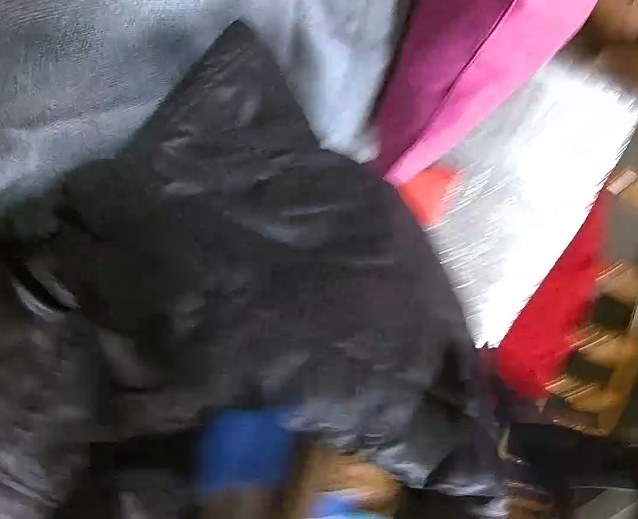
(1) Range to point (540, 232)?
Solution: 87.3 cm
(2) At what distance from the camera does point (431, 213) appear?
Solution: 95.0 cm
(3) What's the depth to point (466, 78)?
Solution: 29.2 cm
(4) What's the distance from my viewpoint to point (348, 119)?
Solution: 41.6 cm
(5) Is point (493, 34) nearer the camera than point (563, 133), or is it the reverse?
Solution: point (493, 34)
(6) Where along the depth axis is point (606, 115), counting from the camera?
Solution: 64.1 cm
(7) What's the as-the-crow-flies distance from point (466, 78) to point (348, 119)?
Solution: 16.0 cm
